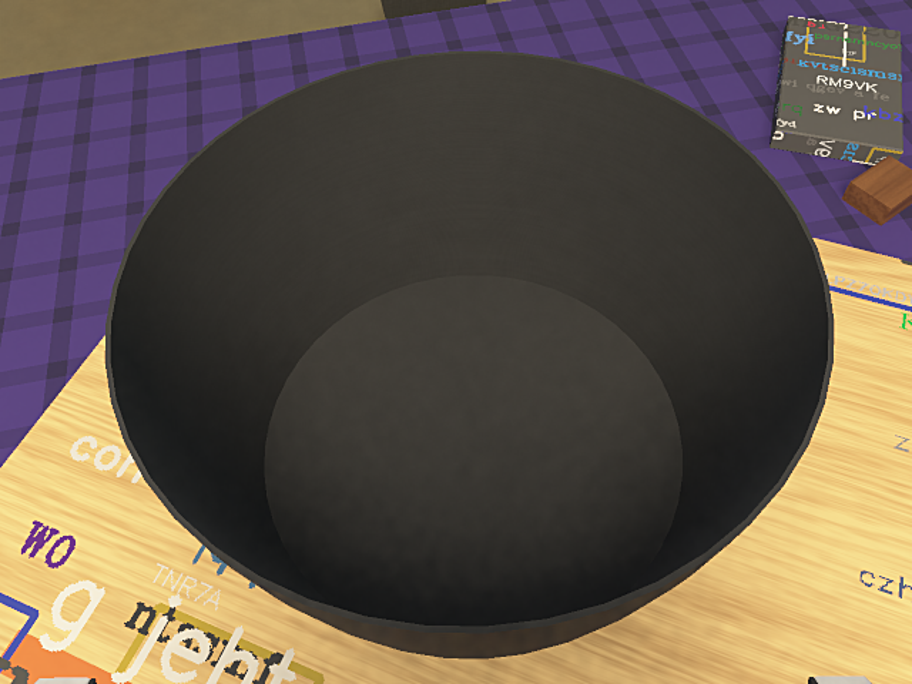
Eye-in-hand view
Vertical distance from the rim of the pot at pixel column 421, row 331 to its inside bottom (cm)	10cm
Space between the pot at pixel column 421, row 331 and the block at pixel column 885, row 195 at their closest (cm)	13cm
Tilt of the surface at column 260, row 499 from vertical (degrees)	13°
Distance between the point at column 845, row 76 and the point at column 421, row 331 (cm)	27cm
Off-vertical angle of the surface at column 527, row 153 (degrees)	9°
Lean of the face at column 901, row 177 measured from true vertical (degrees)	90°
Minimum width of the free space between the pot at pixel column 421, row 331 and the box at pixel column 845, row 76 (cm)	14cm
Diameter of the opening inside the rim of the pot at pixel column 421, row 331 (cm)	20cm
